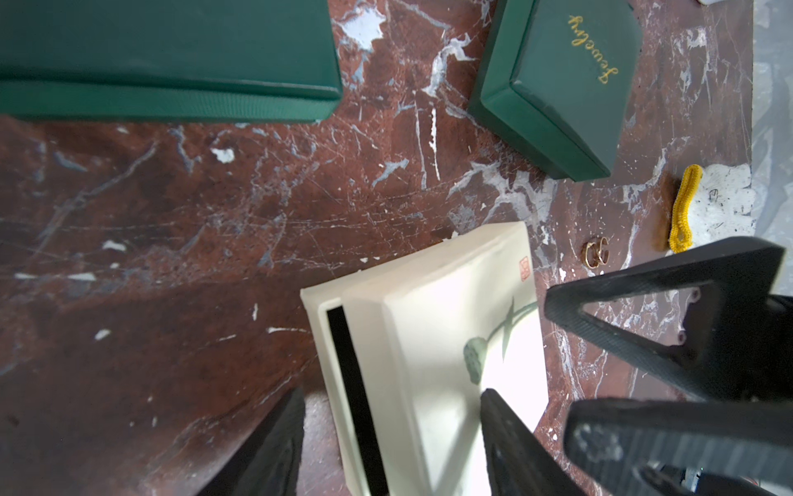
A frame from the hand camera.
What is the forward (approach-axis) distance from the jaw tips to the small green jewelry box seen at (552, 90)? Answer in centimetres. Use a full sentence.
For the fingertips to be even with the small green jewelry box seen at (552, 90), the arm must advance 7.7 cm.
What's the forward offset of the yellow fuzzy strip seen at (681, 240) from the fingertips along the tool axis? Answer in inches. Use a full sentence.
Along the tool axis, the yellow fuzzy strip seen at (681, 240) sits beyond the tool tip by 6.8 in.
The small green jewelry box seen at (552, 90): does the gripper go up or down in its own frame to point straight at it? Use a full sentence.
To aim directly at the small green jewelry box seen at (552, 90), the end effector must shift, in its own frame, up.
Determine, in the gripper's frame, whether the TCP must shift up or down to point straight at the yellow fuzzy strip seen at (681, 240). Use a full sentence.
To aim directly at the yellow fuzzy strip seen at (681, 240), the end effector must shift, in its own frame, down.
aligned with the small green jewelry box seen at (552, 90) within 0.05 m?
no
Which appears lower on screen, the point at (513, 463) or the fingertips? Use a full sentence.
The point at (513, 463) is lower in the image.
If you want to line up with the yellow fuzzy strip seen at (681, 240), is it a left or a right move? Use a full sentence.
Relative to my fingers, the yellow fuzzy strip seen at (681, 240) is on my right.
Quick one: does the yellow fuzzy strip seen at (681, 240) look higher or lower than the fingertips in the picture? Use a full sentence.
The yellow fuzzy strip seen at (681, 240) is higher in the picture.
